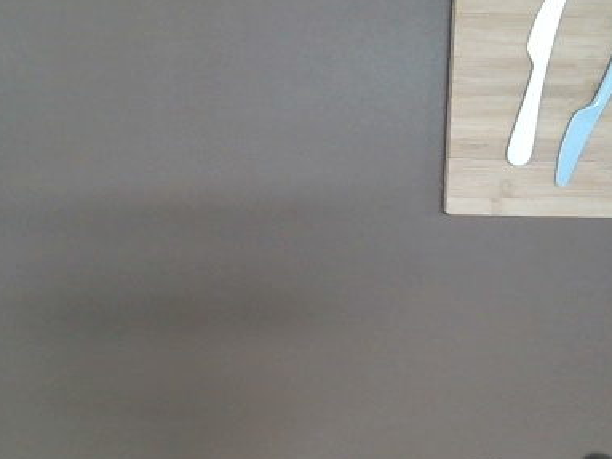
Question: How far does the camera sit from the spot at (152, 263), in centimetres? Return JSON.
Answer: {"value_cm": 63.0}

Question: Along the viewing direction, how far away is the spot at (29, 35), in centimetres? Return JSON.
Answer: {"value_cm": 60.2}

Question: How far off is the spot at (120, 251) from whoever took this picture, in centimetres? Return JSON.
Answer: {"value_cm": 63.0}

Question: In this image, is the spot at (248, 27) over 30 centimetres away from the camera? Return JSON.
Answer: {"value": true}

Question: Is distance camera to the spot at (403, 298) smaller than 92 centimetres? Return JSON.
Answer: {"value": true}

